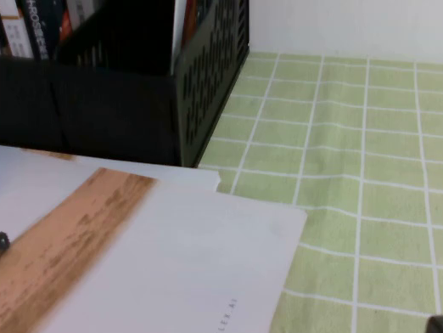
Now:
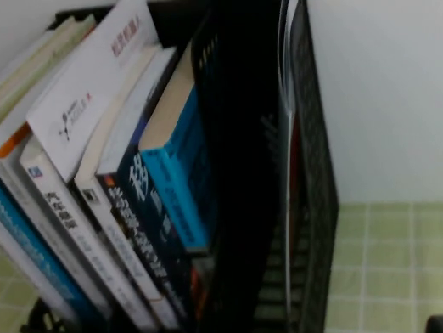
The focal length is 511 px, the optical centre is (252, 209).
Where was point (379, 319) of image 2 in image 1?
[272, 134]
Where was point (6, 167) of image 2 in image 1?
out of view
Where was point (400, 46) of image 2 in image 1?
out of view
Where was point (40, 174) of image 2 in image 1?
out of view
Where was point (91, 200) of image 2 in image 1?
out of view
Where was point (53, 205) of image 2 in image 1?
out of view
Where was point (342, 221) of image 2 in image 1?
[249, 63]
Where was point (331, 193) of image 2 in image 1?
[240, 21]
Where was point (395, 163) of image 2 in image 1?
[312, 3]
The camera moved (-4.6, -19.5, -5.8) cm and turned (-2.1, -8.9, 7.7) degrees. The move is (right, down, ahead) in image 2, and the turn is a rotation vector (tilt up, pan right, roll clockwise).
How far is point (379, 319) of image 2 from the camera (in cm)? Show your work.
Match in image 1: (272, 134)
Lens distortion: small
With the camera's turn undone = (272, 134) rotated by (2.1, 8.9, -7.7) degrees = (341, 106)
Parallax in y = 106 − 319 = -213 px
Pixels from centre = 106 − 209 = -103 px
Depth = (focal length × move down − pixels from centre × move ahead) ÷ parallax = (511 × (-19.5) − (-103) × (-5.8)) ÷ (-213) = (-9964.5 − 597.4) ÷ (-213) = -10561.9 ÷ (-213) = 49.6 cm
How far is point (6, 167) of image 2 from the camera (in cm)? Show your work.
Match in image 1: out of view, so can't triangulate
Estimated depth ≈ 35.4 cm
